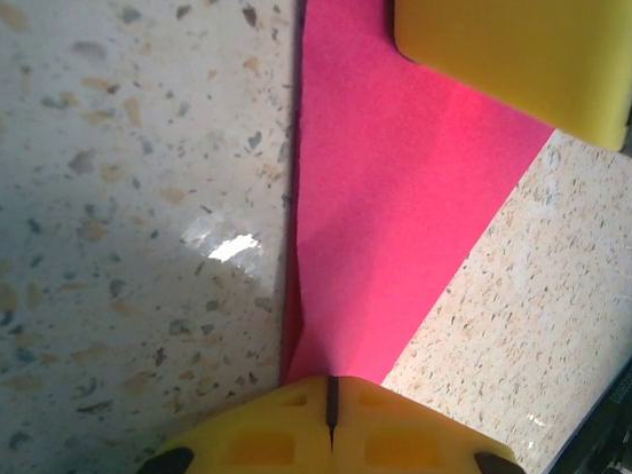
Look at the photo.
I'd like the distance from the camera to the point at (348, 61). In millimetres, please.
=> 71 millimetres
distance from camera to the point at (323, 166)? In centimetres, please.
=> 7.4 centimetres
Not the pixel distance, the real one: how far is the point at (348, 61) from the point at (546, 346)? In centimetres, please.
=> 16.2 centimetres
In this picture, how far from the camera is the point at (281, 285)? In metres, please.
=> 0.078 metres
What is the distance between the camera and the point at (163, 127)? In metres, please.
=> 0.057 metres
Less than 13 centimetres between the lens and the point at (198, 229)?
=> yes
